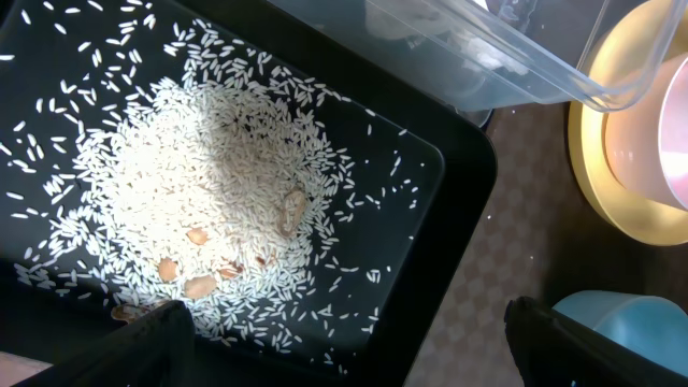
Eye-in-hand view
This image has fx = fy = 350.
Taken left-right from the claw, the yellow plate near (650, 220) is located 24.3 cm right.
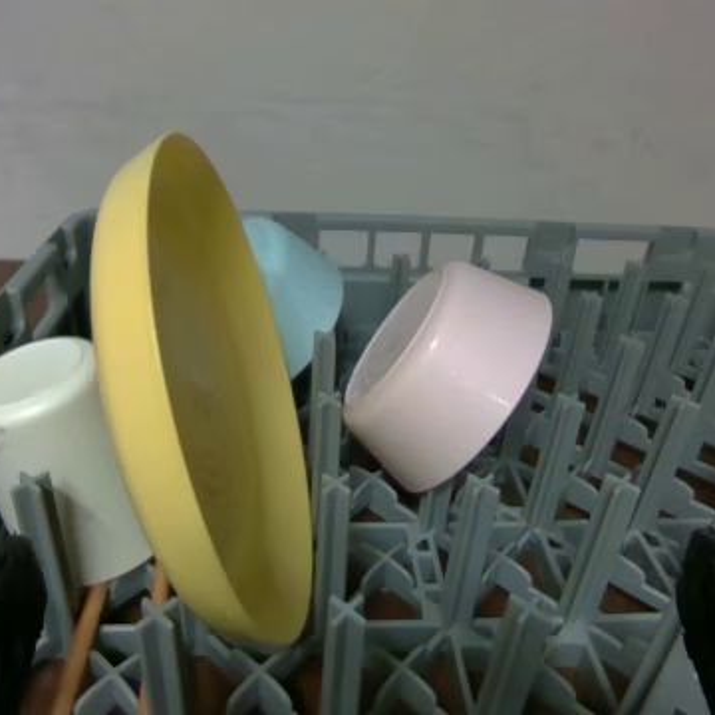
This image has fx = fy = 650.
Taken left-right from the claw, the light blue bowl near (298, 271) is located 2.8 cm left.
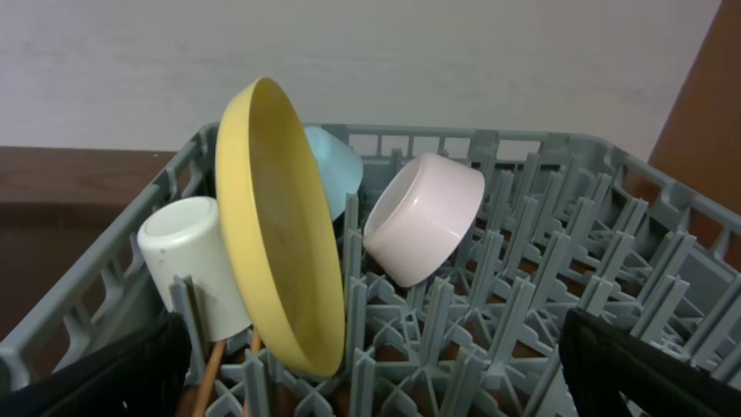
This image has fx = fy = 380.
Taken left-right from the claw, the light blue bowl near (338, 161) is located 2.8 cm left.
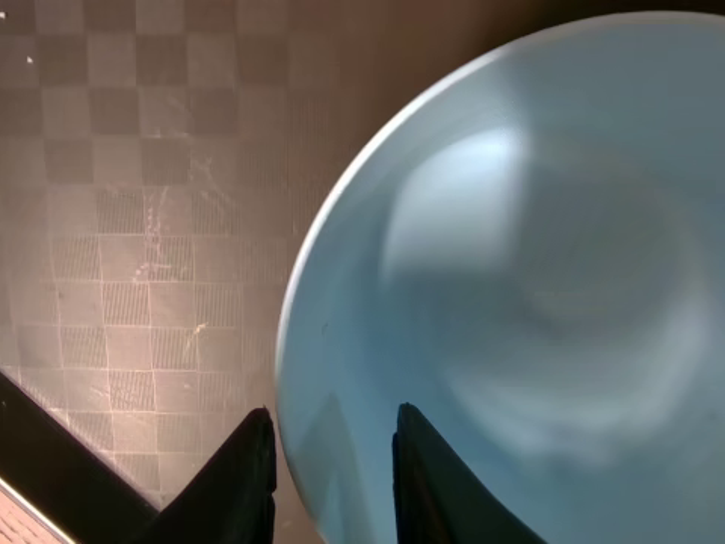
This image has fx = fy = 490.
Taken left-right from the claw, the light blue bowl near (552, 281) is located 5.6 cm right.
